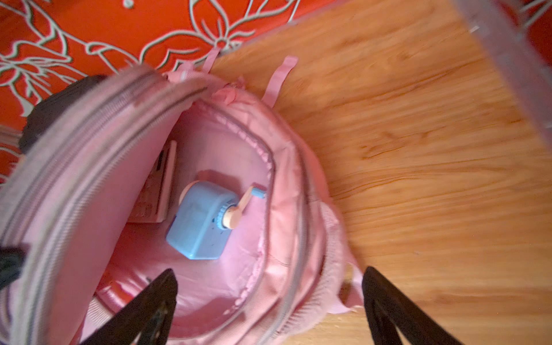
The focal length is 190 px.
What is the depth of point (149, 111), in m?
0.153
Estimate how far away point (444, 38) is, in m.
0.281
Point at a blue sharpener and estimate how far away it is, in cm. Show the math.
Position in the image: (200, 220)
Opposite edges: (182, 192), (232, 229)
Size in pixels = √((232 - 182)² + (229 - 192)²) = 62 px
True size ≈ 7.7 cm
Distance from the camera = focal length · true size / size in pixels = 190 · 7.7 / 62 = 23.6 cm
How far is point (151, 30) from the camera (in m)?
0.406
